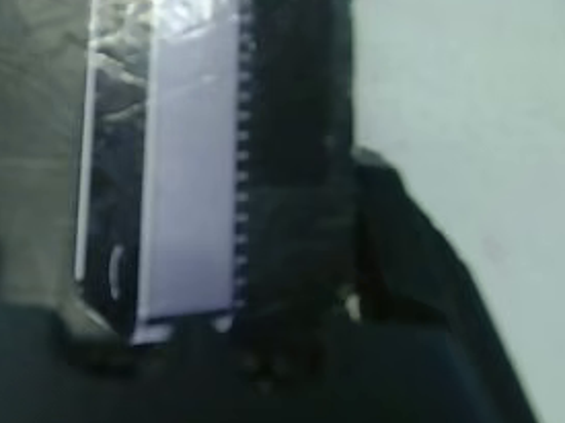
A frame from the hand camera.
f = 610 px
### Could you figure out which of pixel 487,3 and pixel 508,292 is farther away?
Pixel 487,3

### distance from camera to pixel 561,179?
Around 180 millimetres

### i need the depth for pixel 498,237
Around 164 millimetres

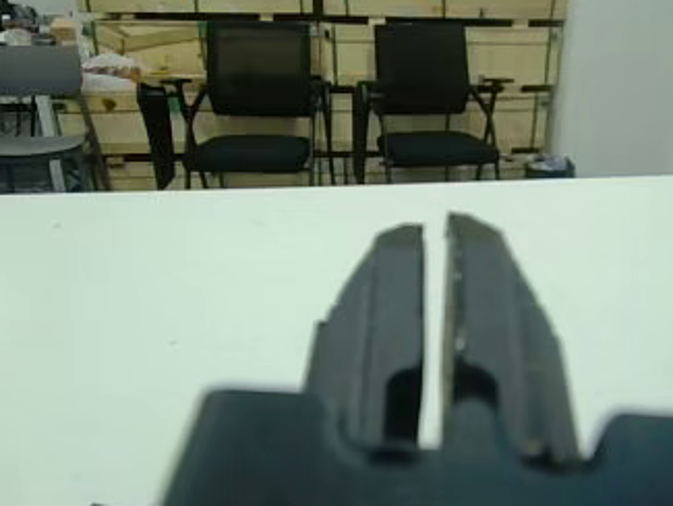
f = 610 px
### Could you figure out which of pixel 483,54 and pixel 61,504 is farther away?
Pixel 483,54

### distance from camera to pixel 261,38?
Around 2468 millimetres

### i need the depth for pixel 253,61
Around 2485 millimetres

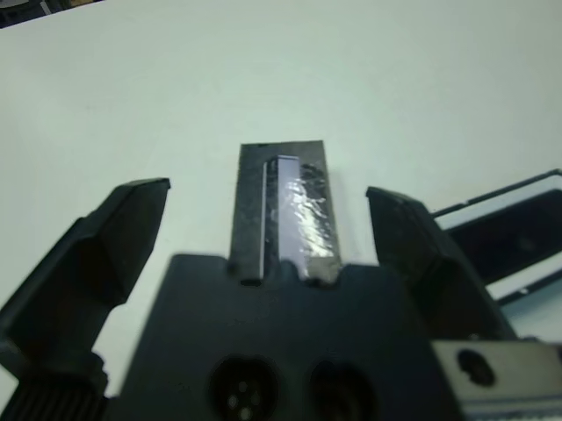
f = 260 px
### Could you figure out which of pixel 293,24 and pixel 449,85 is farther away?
Pixel 293,24

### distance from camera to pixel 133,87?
Around 260 millimetres

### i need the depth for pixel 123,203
Around 83 millimetres

